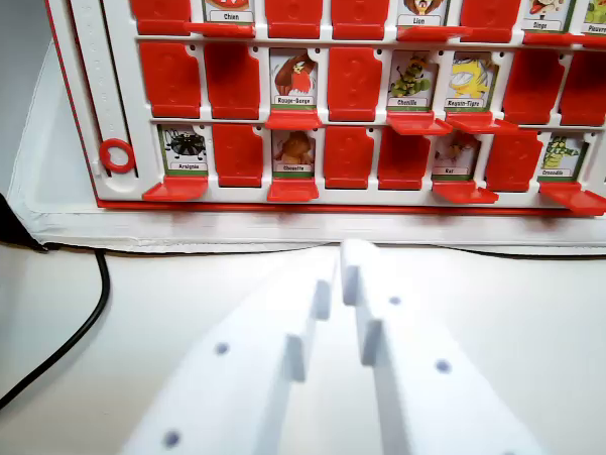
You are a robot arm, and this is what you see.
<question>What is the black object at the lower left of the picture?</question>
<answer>It is a thin black cable.</answer>
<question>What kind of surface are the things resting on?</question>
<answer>They are resting on a plain white surface.</answer>
<question>Quick one: depth of the spot at pixel <34, 84>?</question>
<answer>248 mm.</answer>
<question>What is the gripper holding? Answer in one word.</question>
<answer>Nothing</answer>
<question>nearer the camera? the bare white tabletop at <541, 320> or the red-and-white flip-card game board at <107, 97></question>
<answer>The red-and-white flip-card game board.</answer>
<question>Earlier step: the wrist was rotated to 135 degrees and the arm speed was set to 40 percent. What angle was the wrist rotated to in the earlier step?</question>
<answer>135 degrees</answer>
<question>what depth is the spot at pixel <498, 125> at</question>
<answer>179 mm.</answer>
<question>Give me the depth of the spot at pixel <150, 348>.</question>
<answer>206 mm.</answer>
